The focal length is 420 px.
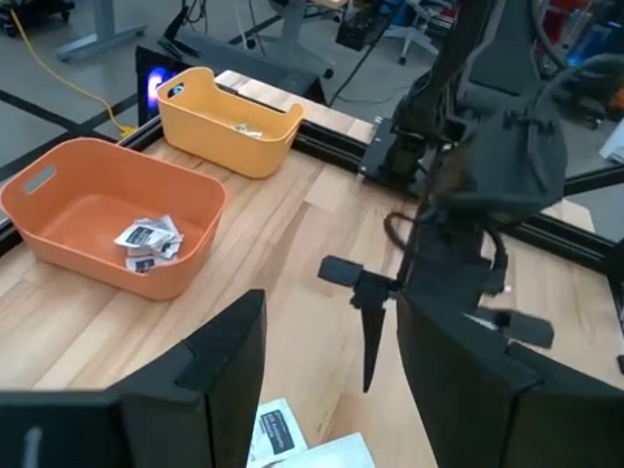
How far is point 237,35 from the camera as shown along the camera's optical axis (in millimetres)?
2931

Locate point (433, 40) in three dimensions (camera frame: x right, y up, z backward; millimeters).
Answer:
(1050, 1674, -3686)

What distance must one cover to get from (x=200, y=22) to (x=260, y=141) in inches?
66.92

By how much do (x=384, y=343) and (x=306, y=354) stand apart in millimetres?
93

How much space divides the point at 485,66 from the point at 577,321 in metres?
0.406

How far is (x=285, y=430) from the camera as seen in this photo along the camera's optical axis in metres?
0.375

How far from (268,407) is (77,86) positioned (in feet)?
7.748

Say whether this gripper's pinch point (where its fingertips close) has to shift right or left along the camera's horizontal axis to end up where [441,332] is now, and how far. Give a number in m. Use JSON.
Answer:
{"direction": "right", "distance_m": 0.019}

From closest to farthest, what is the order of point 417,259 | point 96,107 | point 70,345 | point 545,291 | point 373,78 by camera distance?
point 417,259, point 70,345, point 545,291, point 96,107, point 373,78

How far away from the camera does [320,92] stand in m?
1.353

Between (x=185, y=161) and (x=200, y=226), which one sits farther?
(x=185, y=161)

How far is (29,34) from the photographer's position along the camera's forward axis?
2445mm

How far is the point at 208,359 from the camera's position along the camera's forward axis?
67mm

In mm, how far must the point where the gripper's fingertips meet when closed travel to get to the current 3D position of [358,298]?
229

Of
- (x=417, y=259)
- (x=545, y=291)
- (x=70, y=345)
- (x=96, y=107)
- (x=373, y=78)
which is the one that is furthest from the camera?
(x=373, y=78)

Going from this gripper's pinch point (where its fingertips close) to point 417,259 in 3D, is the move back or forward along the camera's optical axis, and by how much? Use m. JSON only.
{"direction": "forward", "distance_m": 0.190}

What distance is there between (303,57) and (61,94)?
5.395ft

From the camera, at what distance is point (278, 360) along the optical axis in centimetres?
42.6

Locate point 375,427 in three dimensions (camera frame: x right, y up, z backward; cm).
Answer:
(6.0, -18.4, -40.1)

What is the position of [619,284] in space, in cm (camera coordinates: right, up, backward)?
(46.4, -7.6, -64.8)

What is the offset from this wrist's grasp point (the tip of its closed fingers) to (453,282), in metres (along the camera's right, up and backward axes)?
(0.088, -0.013, -0.174)

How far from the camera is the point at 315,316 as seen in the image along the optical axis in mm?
475

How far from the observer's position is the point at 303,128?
73.6 centimetres

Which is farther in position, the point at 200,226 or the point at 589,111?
the point at 589,111

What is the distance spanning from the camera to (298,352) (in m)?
0.437

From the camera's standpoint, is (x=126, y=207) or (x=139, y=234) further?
(x=126, y=207)

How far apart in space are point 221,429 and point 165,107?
589mm
